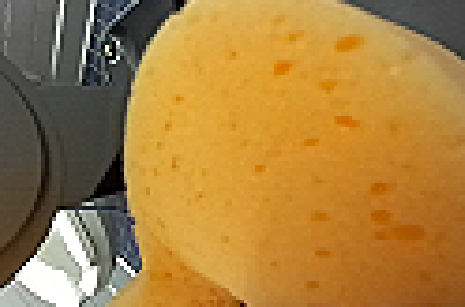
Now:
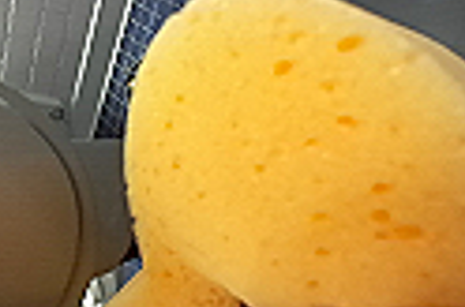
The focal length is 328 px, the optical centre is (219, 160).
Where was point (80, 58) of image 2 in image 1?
[55, 28]
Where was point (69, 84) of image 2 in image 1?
[46, 56]
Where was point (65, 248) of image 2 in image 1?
[33, 166]
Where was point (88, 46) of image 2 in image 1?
[61, 16]
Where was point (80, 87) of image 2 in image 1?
[58, 60]
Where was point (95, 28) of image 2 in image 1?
out of view
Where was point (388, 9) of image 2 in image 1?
out of view
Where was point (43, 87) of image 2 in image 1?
[20, 61]
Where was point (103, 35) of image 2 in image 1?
[75, 3]
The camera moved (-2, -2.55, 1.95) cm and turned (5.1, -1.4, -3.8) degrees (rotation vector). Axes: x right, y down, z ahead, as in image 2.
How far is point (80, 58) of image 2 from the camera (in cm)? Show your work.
Same point in image 1: (55, 28)
Lens distortion: small
Without the rotation = (55, 28) rotated by (-5.1, 1.4, 3.8) degrees = (78, 52)
Disparity in y = 52 − 58 = -6 px, too small to triangulate
Depth ≈ 118.7 cm
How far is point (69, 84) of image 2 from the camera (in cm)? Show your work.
Same point in image 1: (46, 56)
Lens distortion: small
Without the rotation = (46, 56) rotated by (-5.1, 1.4, 3.8) degrees = (66, 78)
Disparity in y = 78 − 84 = -6 px, too small to triangulate
Depth ≈ 121.2 cm
